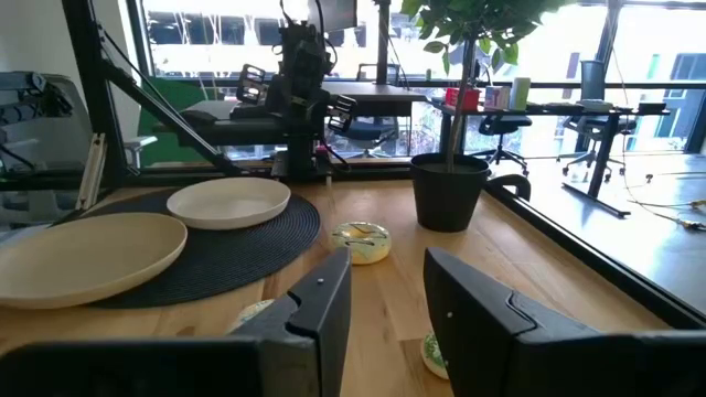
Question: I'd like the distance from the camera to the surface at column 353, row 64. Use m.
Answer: about 3.293 m

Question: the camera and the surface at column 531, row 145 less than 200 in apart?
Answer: yep

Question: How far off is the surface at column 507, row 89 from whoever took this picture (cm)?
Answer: about 252.8 cm

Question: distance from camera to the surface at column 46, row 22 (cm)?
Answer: about 217.7 cm

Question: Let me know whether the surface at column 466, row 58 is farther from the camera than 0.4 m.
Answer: yep

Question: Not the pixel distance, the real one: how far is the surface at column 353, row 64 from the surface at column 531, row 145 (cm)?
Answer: about 207.1 cm

